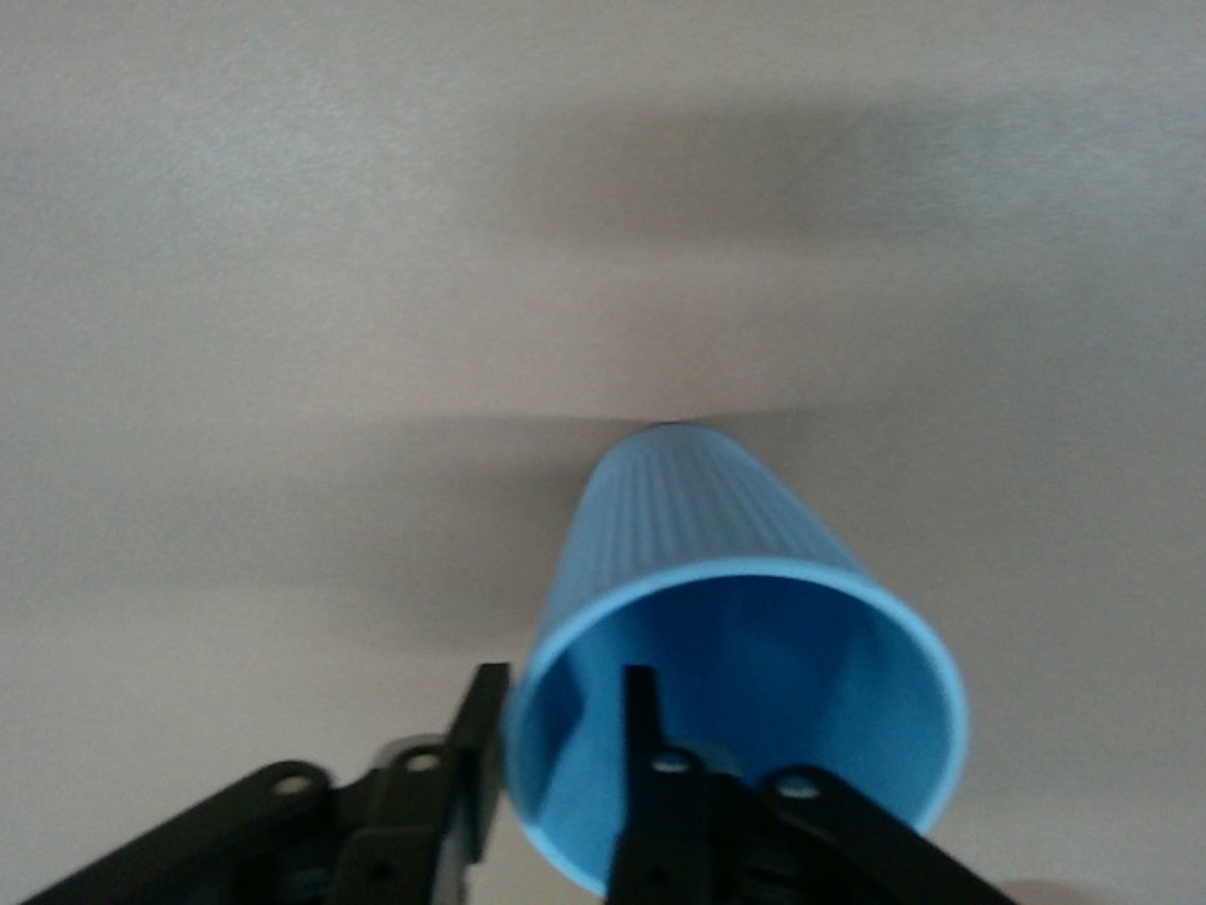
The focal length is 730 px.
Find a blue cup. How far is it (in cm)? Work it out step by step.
Pixel: (698, 574)
Endpoints: (520, 681), (902, 605)
Size in pixels = √((902 - 520)² + (681 - 605)²) = 389 px
Real size ≈ 6.4 cm
Depth = focal length · real size / size in pixels = 730 · 6.4 / 389 = 12.0 cm
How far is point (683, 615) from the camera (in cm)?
22.7
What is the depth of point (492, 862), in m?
0.280
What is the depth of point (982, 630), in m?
0.246
